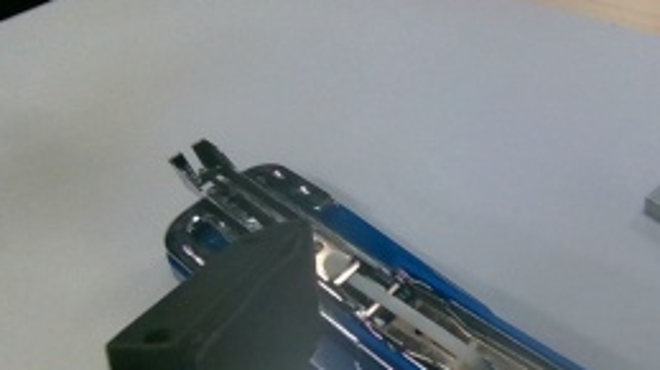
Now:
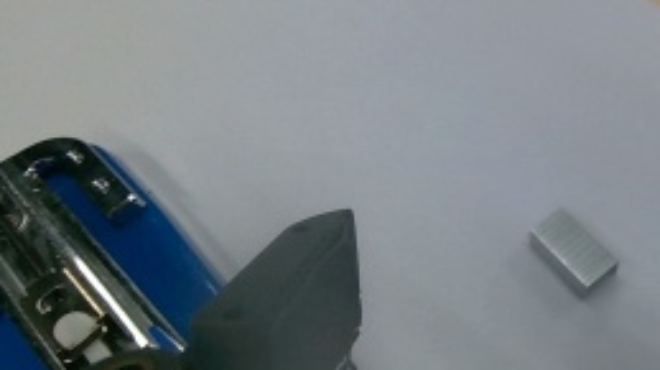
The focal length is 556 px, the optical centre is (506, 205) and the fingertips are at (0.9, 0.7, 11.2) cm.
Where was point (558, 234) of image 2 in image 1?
out of view
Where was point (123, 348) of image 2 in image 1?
[385, 280]
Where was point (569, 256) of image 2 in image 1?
out of view
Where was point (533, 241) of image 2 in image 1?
[649, 203]
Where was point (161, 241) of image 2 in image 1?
[360, 228]
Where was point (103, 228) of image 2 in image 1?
[318, 215]
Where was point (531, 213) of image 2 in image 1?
[641, 185]
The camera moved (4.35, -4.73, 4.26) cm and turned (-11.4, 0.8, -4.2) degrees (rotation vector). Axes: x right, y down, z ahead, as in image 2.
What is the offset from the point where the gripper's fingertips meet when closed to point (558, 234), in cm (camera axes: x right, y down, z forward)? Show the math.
Same point in image 1: out of view, so can't triangulate
Depth by eye ~ 15.8 cm
Right of the camera = (x - centre x) * depth / focal length = (558 - 506) * 15.8 / 556 = 1.5 cm
Down from the camera = (y - centre y) * depth / focal length = (234 - 205) * 15.8 / 556 = 0.8 cm
From the fingertips = (right, down, depth) - fingertips = (1.5, 0.8, 15.8) - (0.9, 0.7, 11.2) = (0.6, 0.1, 4.6) cm
Between the fingers? no
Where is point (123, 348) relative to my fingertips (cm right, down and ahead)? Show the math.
Same point in image 1: (385, 280)
Lens distortion: small
Corrected for the turn = (385, 280) rotated by (11.4, -0.8, 4.2) degrees = (376, 160)
Parallax in x = 376 - 123 = 253 px
Pixels from centre = 376 - 506 = -130 px
Depth = (focal length * move right - pixels from centre * move ahead) / parallax = (556 * 4.35 - (-130) * 4.26) / 253 = (2418.6 - (-553.8)) / 253 = 2972.4 / 253 = 11.7 cm
Right of the camera = (x - centre x) * depth / focal length = (123 - 506) * 11.7 / 556 = -8.1 cm
Down from the camera = (y - centre y) * depth / focal length = (348 - 205) * 11.7 / 556 = 3.0 cm
From the fingertips = (right, down, depth) - fingertips = (-8.1, 3.0, 11.7) - (0.9, 0.7, 11.2) = (-9.0, 2.3, 0.5) cm
Between the fingers? no
